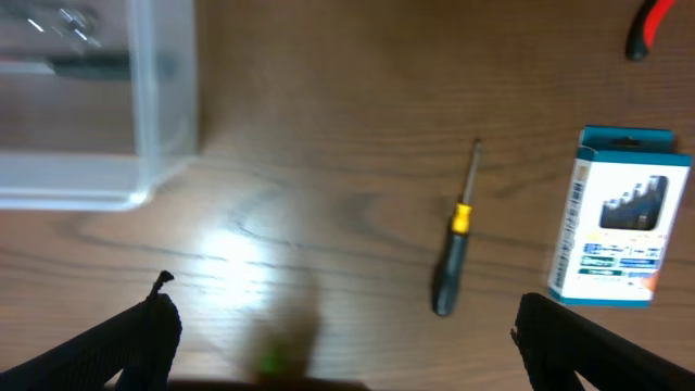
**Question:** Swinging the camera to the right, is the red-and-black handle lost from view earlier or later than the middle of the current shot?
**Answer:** later

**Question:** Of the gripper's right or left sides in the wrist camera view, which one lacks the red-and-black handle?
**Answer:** left

